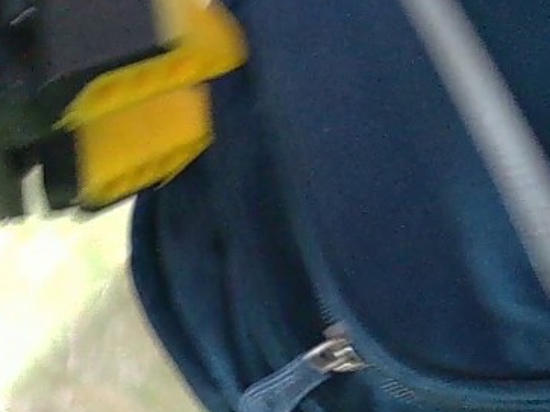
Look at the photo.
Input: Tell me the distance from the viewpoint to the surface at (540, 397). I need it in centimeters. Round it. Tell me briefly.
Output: The range from the camera to the surface at (540, 397) is 13 centimeters.
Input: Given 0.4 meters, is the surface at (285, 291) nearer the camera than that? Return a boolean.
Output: true
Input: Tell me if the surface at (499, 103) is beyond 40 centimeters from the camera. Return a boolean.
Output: false
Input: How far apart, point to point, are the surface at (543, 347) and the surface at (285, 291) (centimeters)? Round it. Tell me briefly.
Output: Measured point to point, the surface at (543, 347) and the surface at (285, 291) are 8 centimeters apart.
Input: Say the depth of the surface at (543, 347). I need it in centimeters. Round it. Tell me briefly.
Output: The estimated depth of the surface at (543, 347) from the camera is 13 centimeters.
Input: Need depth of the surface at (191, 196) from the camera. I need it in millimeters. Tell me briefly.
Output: The estimated depth of the surface at (191, 196) from the camera is 241 millimeters.
